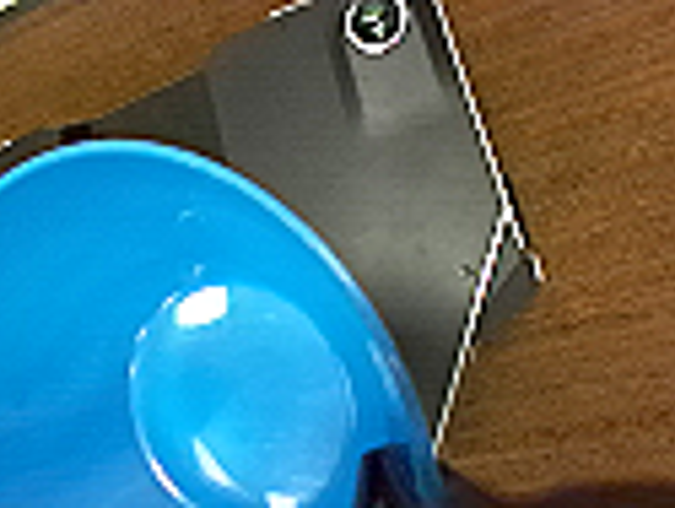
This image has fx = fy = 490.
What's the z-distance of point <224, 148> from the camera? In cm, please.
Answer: About 46 cm
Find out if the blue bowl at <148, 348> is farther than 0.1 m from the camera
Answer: Yep
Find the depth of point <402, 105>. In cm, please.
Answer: About 42 cm
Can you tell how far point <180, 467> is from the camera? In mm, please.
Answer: About 182 mm
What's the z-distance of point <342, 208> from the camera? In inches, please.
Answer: About 17 in
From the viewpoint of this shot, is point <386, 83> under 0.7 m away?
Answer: Yep
